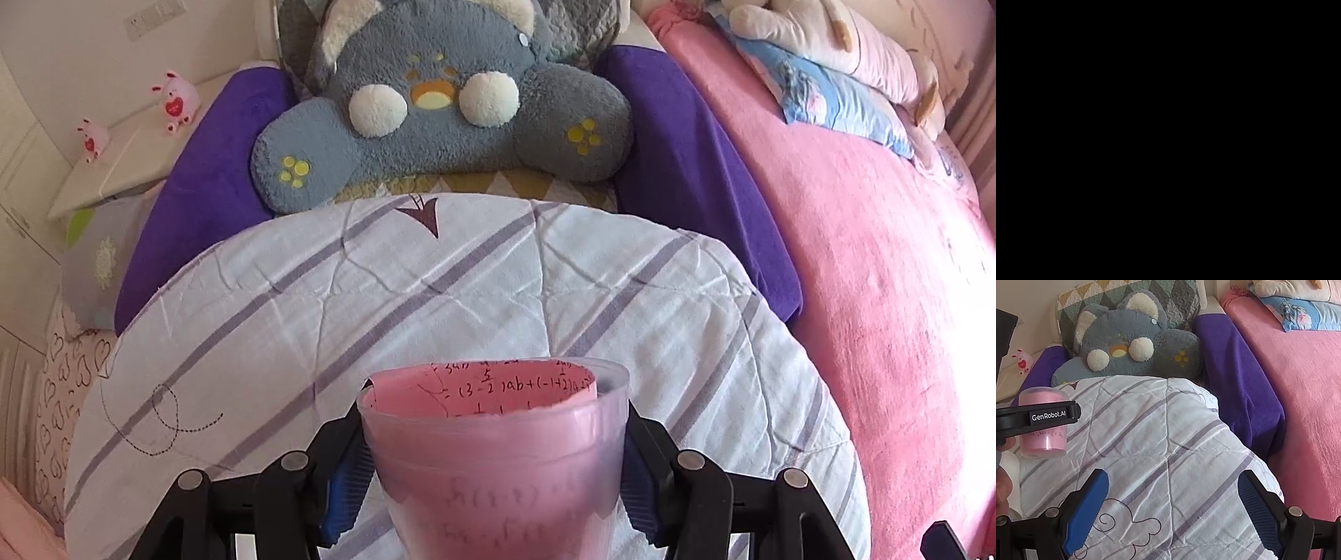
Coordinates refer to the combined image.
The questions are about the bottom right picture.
The real-world distance between the spot at pixel (x=1059, y=387) and the purple sheet at (x=1240, y=381) is approximately 0.403 m.
The 3D distance between the spot at pixel (x=1257, y=429) and the spot at pixel (x=1025, y=341) comes to 1.459 m.
The actual distance between the spot at pixel (x=1228, y=468) and the spot at pixel (x=1077, y=526) is close to 0.158 m.
Of the two, the spot at pixel (x=1228, y=468) and the purple sheet at (x=1240, y=381), the farther is the purple sheet at (x=1240, y=381).
Between the spot at pixel (x=1014, y=376) and the spot at pixel (x=1283, y=411), the distance is 1.458 m.
The spot at pixel (x=1014, y=376) is more remote from the camera than the spot at pixel (x=1257, y=429) by 0.579 m.
From the lens, the spot at pixel (x=1025, y=341) is about 1.021 m away.
